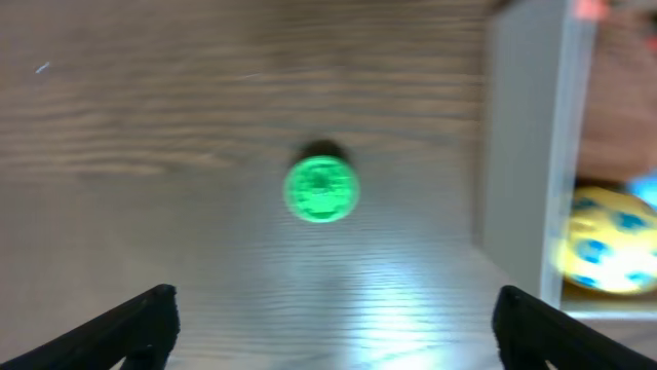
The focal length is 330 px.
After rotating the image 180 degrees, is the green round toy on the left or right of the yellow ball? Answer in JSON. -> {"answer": "right"}
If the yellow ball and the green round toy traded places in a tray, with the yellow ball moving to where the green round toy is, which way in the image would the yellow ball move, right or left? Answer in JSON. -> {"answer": "left"}
